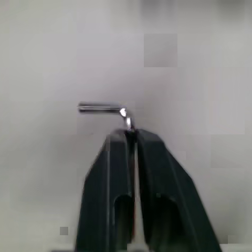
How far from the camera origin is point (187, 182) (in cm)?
6.8

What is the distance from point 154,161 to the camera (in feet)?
0.233

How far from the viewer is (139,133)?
8.9cm

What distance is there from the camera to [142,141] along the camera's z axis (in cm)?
8.1

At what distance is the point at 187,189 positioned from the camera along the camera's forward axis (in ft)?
0.216

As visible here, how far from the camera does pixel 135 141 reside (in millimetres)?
92

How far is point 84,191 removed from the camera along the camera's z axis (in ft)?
0.208

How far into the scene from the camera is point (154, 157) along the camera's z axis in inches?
2.86
